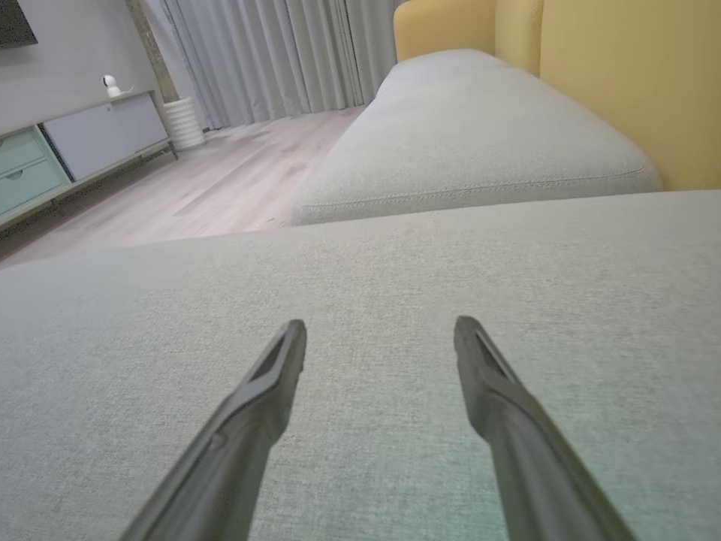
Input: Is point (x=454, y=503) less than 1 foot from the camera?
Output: Yes.
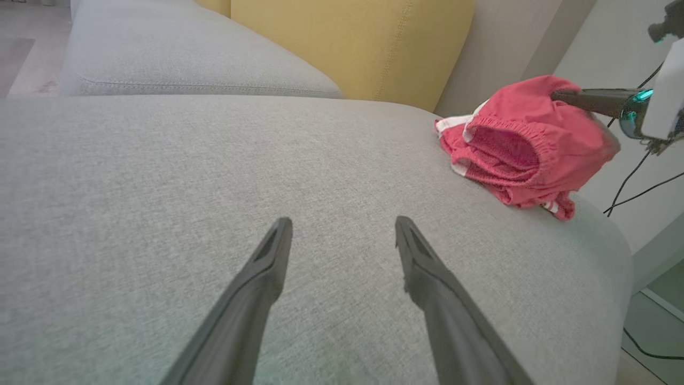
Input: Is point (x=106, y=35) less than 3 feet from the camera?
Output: Yes.
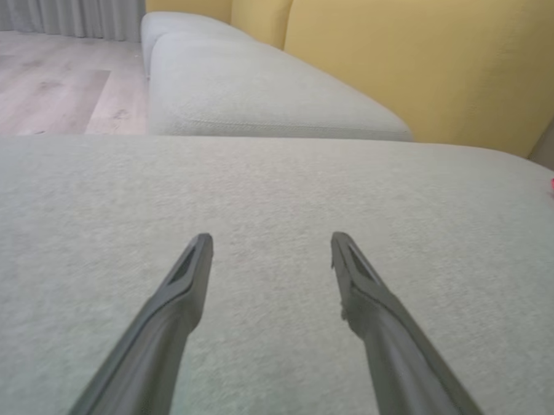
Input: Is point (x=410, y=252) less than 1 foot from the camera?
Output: Yes.
